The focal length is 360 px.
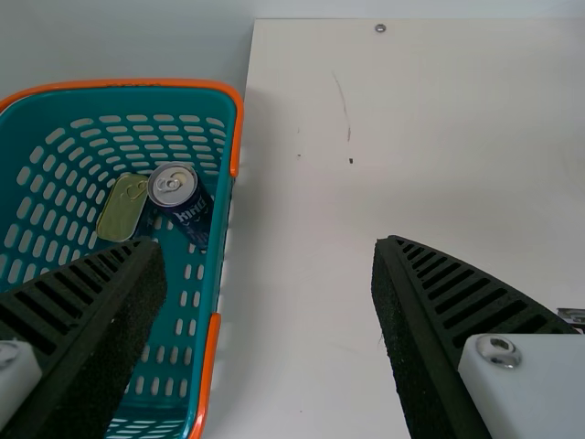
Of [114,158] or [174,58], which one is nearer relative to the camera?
[114,158]

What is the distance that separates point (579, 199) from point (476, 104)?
14.9 cm

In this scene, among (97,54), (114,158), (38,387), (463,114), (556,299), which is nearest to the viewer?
(38,387)

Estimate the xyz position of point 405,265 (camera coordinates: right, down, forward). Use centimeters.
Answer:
(3.2, 1.5, 10.0)

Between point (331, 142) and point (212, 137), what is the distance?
0.15 metres

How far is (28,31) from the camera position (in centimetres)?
50.0

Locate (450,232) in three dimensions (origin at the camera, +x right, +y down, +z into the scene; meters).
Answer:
(0.159, 0.019, 0.359)

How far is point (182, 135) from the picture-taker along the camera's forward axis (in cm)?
46.1

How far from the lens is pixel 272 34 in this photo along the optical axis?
47.4cm

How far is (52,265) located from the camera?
1.399ft

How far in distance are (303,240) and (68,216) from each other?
0.31 metres

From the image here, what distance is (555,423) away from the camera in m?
0.05

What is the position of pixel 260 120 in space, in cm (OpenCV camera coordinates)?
(-3.7, -11.1, 42.2)

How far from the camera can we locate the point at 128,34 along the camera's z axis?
1.688 ft

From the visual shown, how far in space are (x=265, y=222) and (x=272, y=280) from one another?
0.200 feet

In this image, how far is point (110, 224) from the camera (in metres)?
0.48

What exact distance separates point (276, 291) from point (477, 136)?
282 mm

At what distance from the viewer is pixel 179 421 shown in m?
0.39

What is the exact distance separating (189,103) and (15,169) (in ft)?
0.66

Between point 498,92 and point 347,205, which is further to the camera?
point 498,92

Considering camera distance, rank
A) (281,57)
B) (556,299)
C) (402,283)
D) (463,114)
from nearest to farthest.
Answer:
(402,283), (556,299), (463,114), (281,57)

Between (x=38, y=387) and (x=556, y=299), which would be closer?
(x=38, y=387)

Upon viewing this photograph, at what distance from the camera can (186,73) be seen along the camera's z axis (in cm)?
57.9
